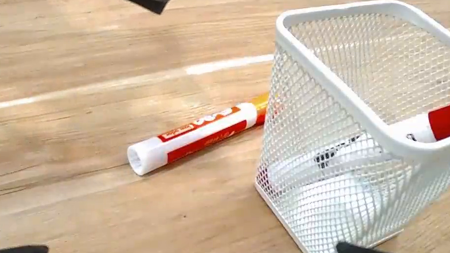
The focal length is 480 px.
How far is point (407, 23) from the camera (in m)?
0.25
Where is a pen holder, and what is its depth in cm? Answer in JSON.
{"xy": [360, 68], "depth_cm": 26.4}
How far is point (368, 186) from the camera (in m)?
0.19
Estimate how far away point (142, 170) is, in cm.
27.6
